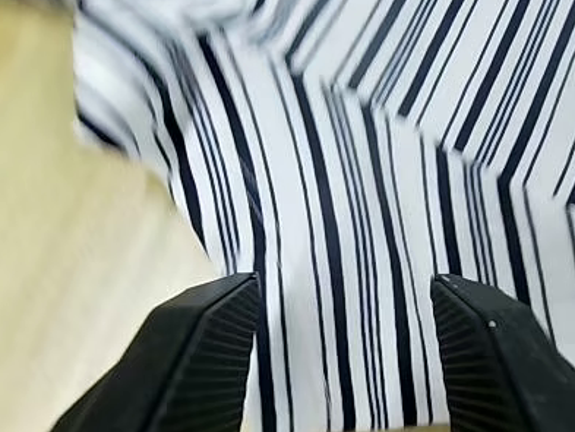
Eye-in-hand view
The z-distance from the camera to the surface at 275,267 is 0.142 metres.
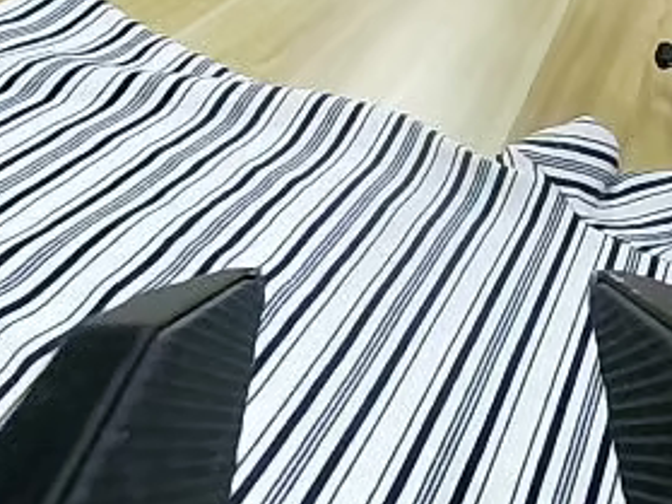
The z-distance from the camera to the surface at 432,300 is 0.245 metres.
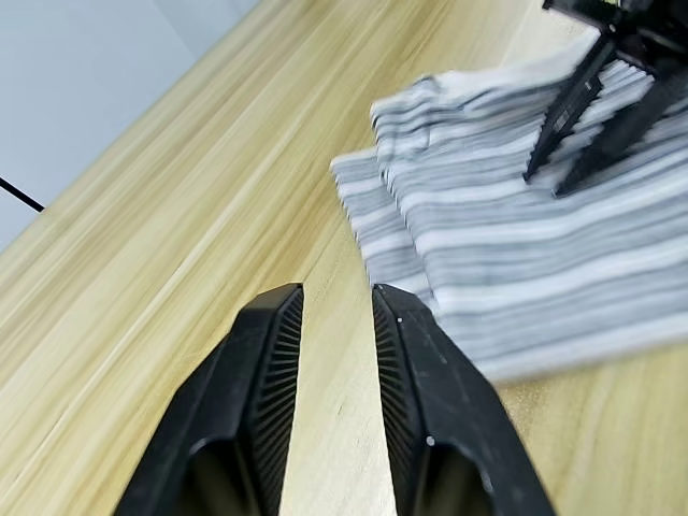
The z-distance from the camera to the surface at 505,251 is 0.176 metres.
